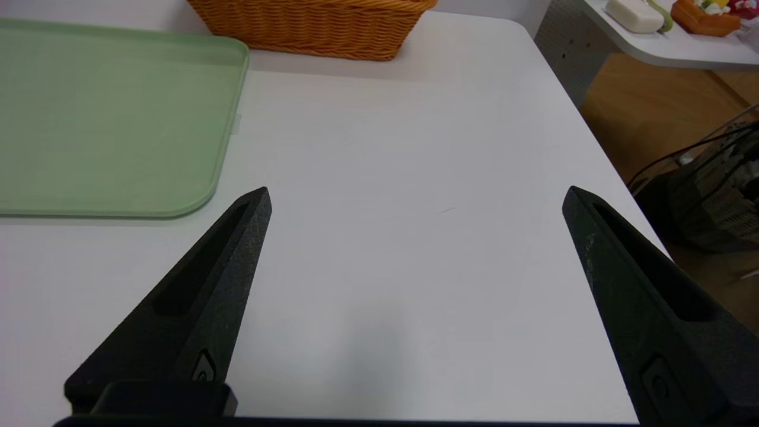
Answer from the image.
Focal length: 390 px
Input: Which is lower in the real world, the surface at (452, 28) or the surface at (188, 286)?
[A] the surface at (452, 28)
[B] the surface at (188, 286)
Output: [A]
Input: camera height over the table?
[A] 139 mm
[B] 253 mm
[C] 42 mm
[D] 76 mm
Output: [B]
